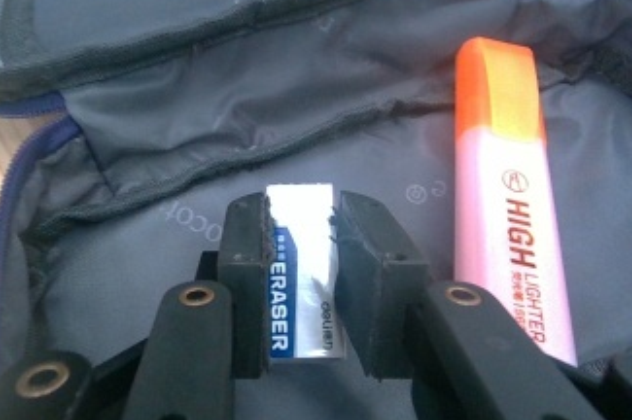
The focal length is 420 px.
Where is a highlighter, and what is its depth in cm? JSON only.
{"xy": [508, 247], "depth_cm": 10.3}
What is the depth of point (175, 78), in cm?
13.2
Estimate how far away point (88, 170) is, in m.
0.132
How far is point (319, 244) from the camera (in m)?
0.094
